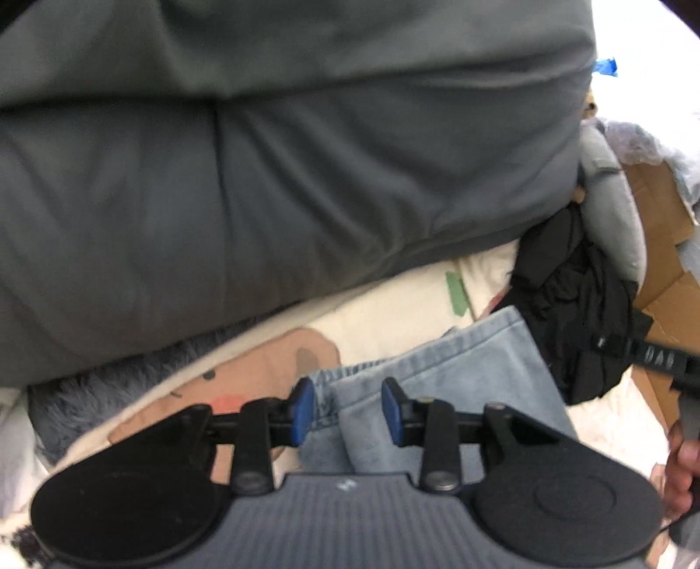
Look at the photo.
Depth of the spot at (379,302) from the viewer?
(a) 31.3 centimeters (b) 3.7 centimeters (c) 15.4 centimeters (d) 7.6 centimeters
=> (a) 31.3 centimeters
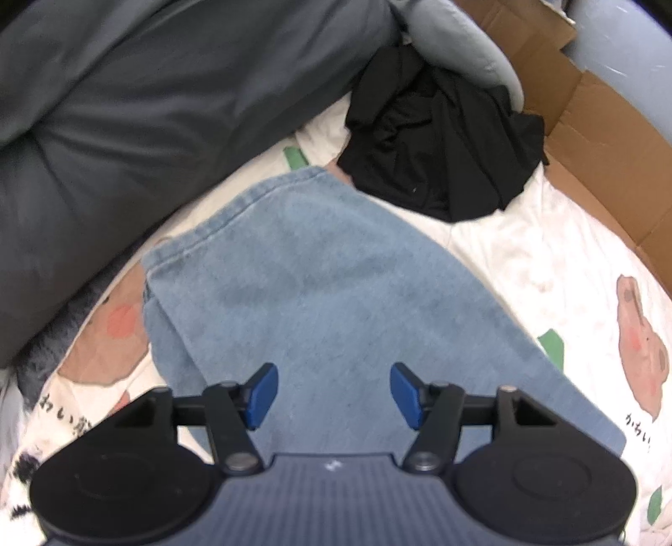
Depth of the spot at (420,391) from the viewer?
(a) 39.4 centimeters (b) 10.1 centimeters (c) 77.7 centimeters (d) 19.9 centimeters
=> (b) 10.1 centimeters
